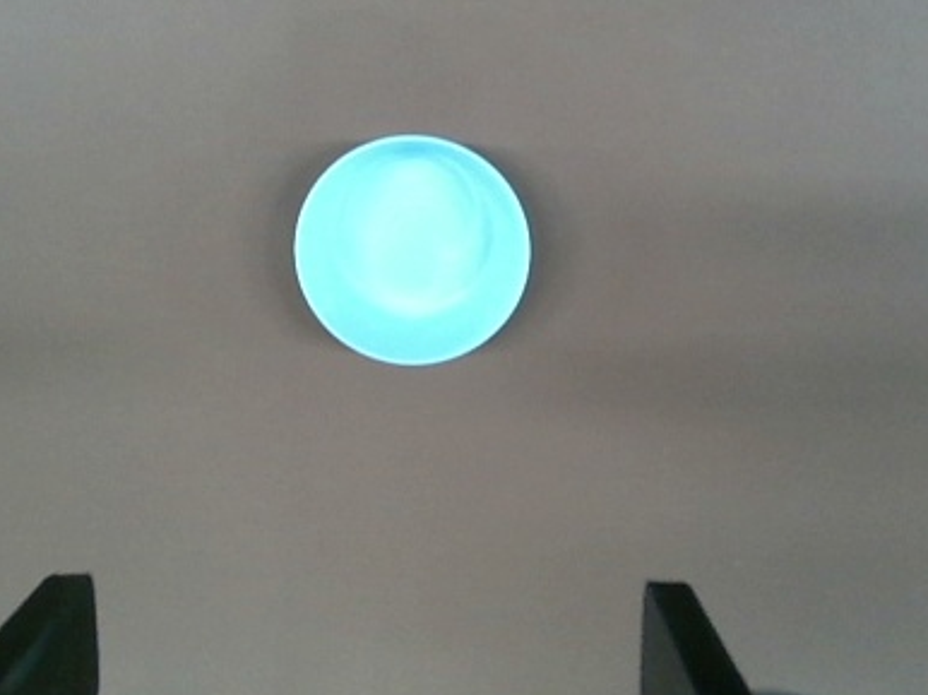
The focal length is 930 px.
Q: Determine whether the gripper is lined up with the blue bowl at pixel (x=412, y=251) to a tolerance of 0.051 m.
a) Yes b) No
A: a)
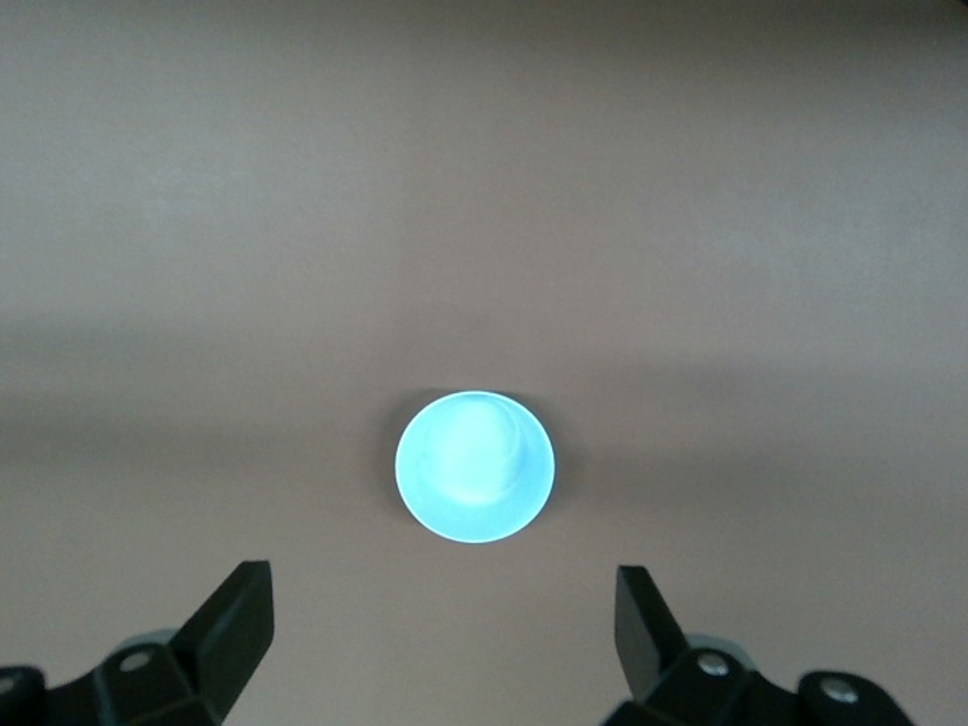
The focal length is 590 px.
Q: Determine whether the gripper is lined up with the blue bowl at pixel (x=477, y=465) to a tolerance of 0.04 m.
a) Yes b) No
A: b)
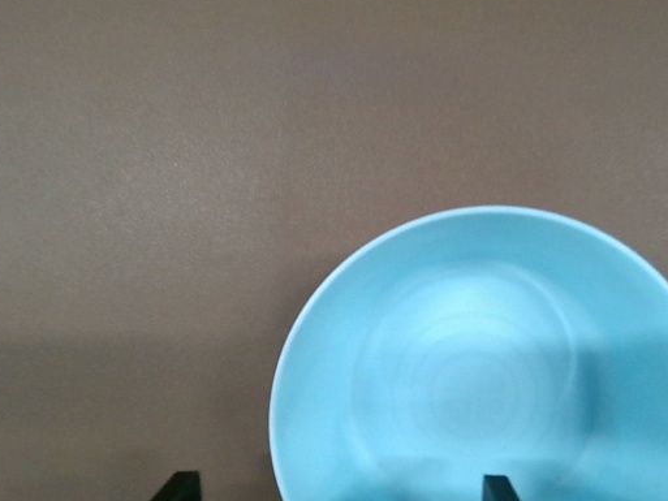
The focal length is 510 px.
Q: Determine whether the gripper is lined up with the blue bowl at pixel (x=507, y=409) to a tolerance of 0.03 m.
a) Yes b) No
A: b)
